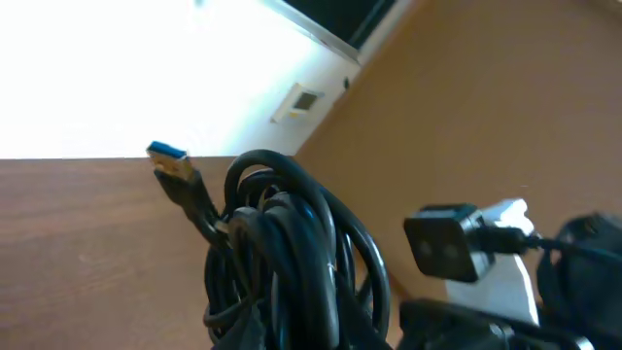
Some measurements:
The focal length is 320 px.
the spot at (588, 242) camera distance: 0.199 m
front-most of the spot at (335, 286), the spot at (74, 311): the spot at (335, 286)
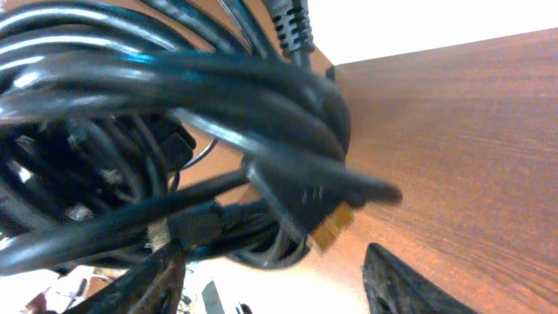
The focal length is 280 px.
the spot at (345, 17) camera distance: 0.786 m
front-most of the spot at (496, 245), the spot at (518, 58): the spot at (496, 245)
